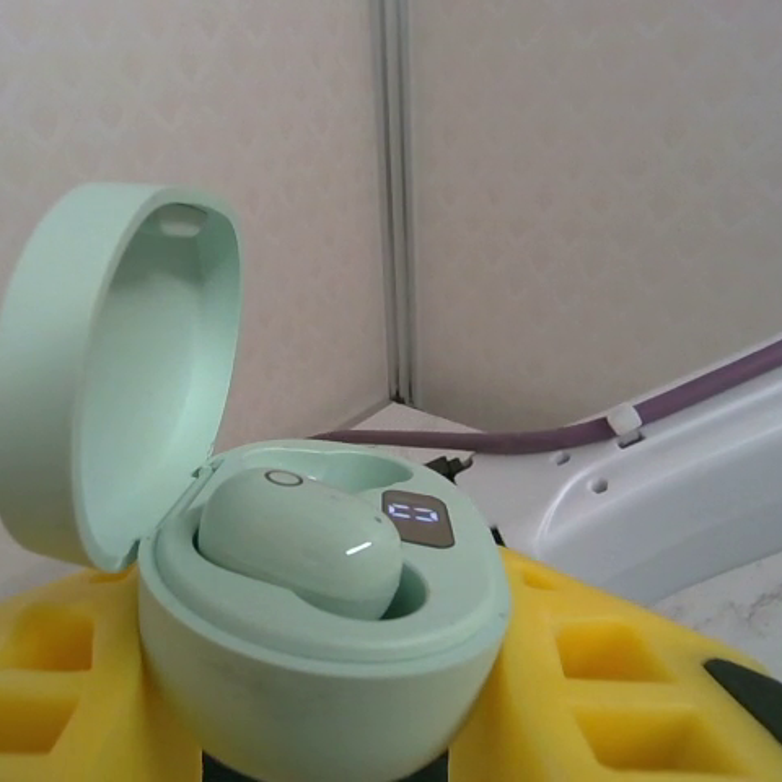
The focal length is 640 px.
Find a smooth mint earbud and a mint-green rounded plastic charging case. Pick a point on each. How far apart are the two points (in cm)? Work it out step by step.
Smooth mint earbud: at (281, 528), depth ≈ 6.2 cm
Mint-green rounded plastic charging case: at (118, 329), depth ≈ 7.3 cm
Offset in the image plane ≈ 2.8 cm
Depth offset = 7.3 - 6.2 = 1.1 cm
Straight-line distance = √(offset in the image plane² + depth offset²) = √(2.8² + 1.1²) = 3.0 cm
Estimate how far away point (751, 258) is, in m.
0.635
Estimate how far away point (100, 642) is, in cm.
6.3
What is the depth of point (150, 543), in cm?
6.8
